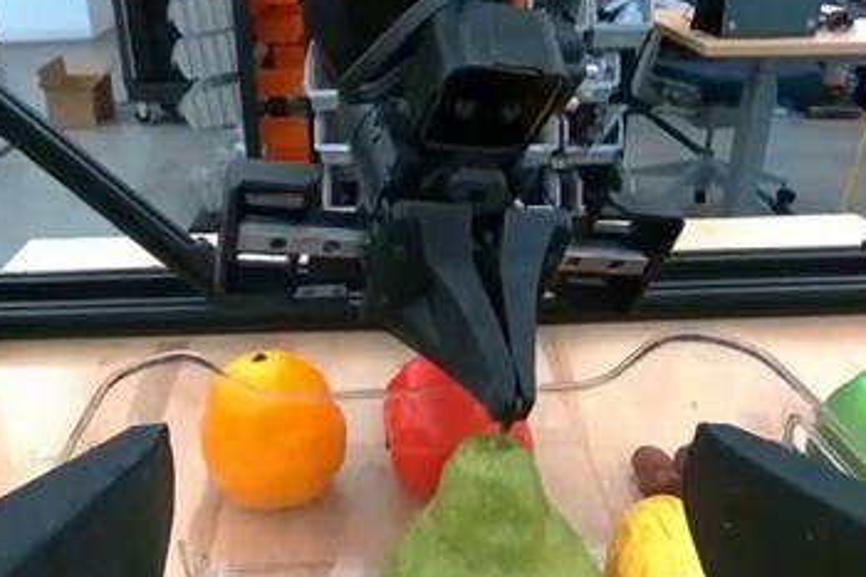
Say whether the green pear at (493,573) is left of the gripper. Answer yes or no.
no
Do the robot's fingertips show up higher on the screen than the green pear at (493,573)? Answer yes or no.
yes
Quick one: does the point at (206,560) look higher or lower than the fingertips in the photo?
lower
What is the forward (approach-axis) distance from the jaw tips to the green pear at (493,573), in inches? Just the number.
5.0
